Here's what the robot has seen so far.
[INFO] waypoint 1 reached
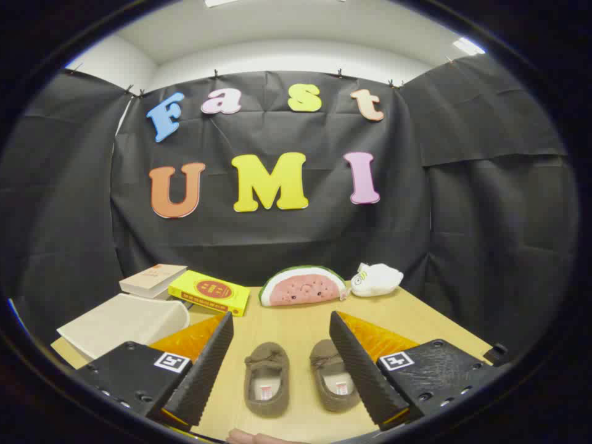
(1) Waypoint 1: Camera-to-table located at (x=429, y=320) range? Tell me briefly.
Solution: About 40.7cm.
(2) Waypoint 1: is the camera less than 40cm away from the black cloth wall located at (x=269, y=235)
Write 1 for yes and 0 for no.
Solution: 0
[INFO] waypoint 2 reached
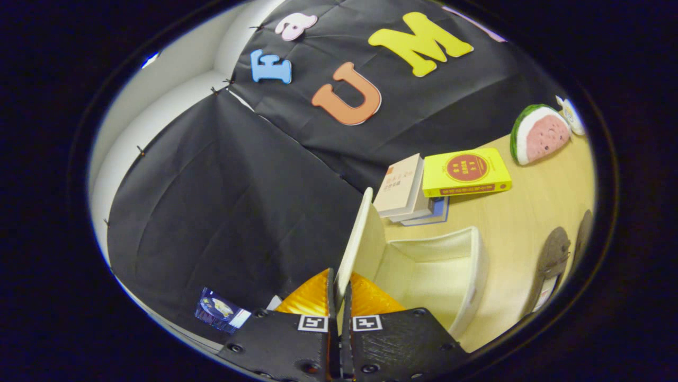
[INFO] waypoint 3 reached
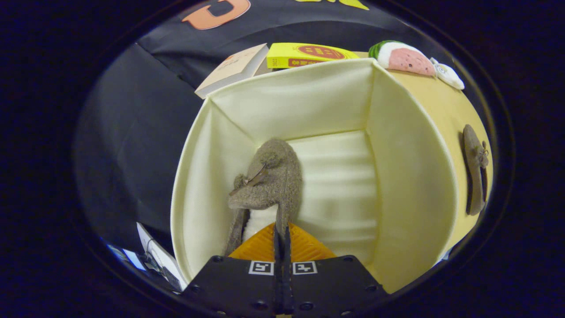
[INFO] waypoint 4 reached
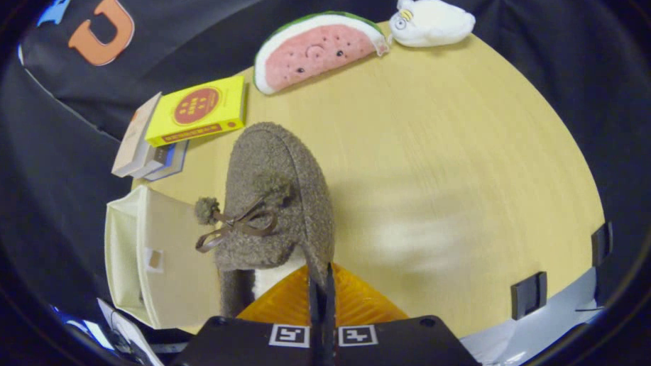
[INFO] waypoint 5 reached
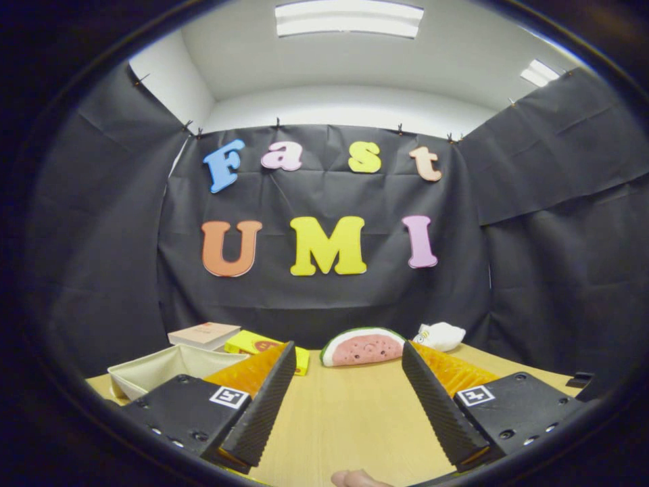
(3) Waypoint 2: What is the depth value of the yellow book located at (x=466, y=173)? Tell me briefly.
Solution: Estimated at 40.0cm.
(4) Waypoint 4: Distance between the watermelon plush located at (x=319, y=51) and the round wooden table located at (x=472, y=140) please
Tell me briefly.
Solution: Somewhere around 34.4cm.
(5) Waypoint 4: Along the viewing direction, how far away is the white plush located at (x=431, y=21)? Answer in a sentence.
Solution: The white plush located at (x=431, y=21) sits about 30.7cm away.
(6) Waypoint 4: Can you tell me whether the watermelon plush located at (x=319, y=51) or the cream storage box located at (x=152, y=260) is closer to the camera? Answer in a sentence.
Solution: That would be the cream storage box.
